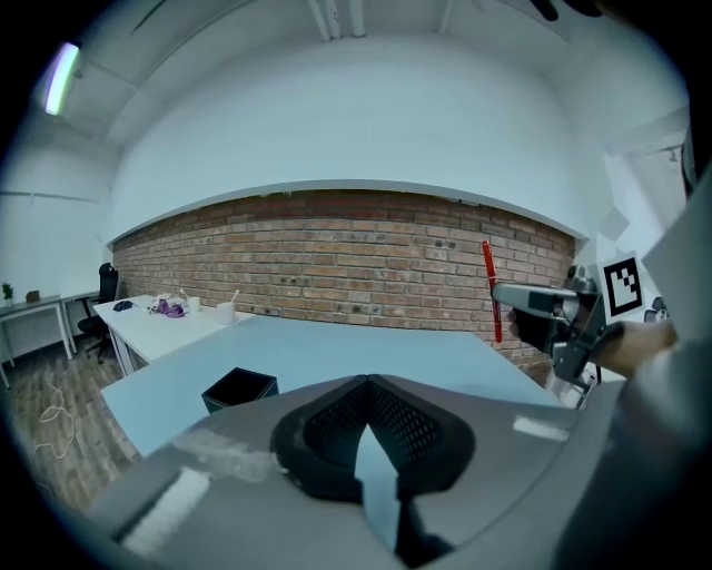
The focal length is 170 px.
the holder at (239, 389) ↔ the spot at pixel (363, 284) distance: 62.7 cm
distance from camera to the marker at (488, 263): 17.9 cm
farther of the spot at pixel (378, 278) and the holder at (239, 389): The spot at pixel (378, 278)
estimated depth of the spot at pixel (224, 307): 65.2 cm
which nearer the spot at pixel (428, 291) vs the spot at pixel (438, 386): The spot at pixel (438, 386)
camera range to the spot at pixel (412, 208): 71.2 cm
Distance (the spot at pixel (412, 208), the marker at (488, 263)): 63.7 cm
